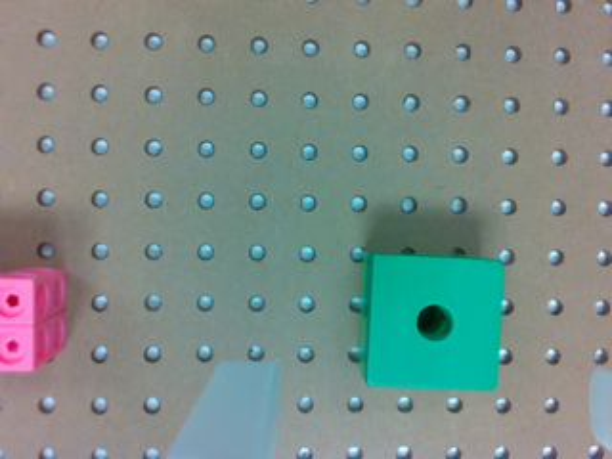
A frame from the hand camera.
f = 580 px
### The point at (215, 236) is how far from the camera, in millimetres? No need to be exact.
It's about 289 millimeters away.

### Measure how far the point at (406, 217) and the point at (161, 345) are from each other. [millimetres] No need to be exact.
It's about 137 millimeters.

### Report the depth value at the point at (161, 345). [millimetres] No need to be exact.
290 millimeters from the camera.

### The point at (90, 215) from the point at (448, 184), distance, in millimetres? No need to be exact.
Looks like 177 millimeters.

